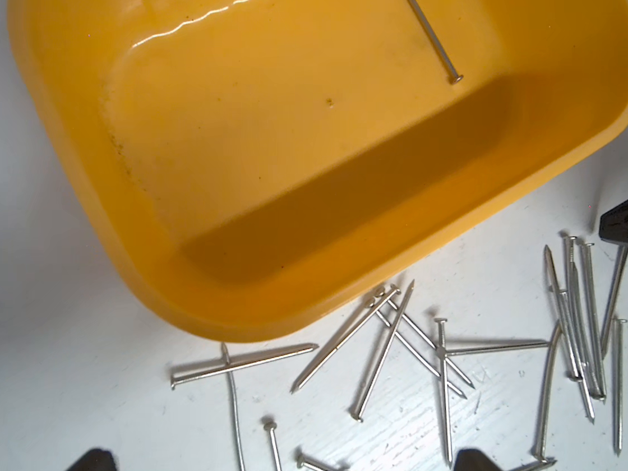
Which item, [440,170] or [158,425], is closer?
[158,425]

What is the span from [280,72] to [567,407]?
0.792 ft

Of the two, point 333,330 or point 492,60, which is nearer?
point 333,330

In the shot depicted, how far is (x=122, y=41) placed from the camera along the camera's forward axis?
0.183 meters

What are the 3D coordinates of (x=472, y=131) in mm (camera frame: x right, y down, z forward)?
(91, -56, 229)

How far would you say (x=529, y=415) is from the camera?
0.219 meters

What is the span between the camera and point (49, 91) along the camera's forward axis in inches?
4.84

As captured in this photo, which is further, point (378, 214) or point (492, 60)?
point (492, 60)

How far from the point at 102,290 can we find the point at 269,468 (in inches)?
4.59

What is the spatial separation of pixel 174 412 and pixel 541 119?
23.6cm

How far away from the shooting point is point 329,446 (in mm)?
191

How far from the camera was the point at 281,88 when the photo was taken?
0.677ft

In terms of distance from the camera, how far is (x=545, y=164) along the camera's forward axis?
16.4 centimetres

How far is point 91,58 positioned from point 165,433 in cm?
16.8

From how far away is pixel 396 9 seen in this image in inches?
8.96

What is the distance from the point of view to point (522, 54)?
0.729 feet

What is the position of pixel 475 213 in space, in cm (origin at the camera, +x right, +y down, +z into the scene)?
(6.1, -0.8, 15.0)
